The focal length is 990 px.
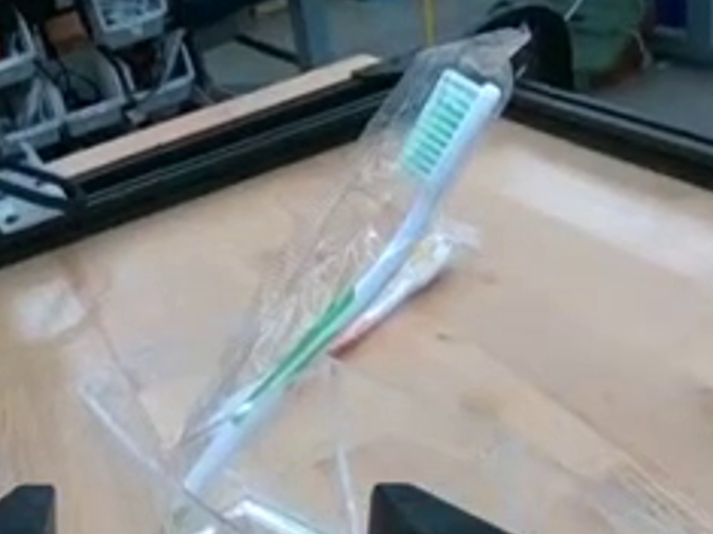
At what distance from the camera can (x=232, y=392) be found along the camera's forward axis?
1.028ft

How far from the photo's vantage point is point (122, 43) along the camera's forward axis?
2151mm

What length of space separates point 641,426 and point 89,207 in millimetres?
382

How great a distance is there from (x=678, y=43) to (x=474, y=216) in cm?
280.4

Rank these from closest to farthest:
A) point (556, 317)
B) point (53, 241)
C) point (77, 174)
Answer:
point (556, 317) < point (53, 241) < point (77, 174)

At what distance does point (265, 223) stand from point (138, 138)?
22.7 cm

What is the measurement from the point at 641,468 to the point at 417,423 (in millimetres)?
82

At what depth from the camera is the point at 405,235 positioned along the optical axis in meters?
0.279

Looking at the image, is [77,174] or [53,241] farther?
[77,174]

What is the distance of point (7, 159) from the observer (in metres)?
0.635

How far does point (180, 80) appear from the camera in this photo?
89.05 inches

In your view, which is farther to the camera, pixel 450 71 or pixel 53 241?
pixel 53 241

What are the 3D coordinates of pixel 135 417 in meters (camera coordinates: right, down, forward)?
(-0.100, 0.067, 0.432)

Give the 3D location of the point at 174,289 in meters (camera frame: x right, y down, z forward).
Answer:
(-0.102, 0.012, 0.544)

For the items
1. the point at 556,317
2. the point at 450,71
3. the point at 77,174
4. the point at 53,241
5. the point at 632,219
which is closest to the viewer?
the point at 450,71

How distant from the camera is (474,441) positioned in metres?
0.385

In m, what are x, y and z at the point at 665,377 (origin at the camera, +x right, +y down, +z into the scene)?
(0.112, 0.043, 0.405)

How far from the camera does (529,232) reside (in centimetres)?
53.2

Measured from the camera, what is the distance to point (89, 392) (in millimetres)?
456

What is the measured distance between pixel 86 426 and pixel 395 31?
3.192 metres

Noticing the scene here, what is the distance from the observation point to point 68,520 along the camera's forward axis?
37.2 centimetres

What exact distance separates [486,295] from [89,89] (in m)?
1.888
